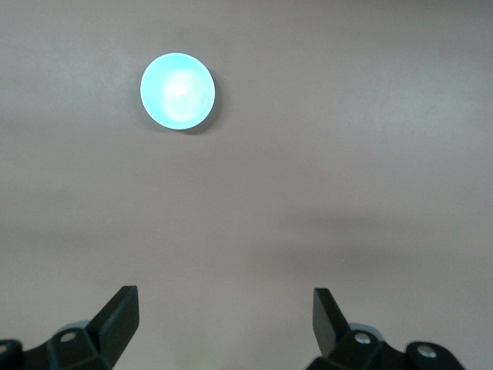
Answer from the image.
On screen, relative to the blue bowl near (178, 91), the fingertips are lower.
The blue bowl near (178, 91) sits 0.518 metres from the camera.
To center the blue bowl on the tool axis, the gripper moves 0.108 metres left and 0.182 metres up.
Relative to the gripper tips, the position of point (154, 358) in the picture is lower.
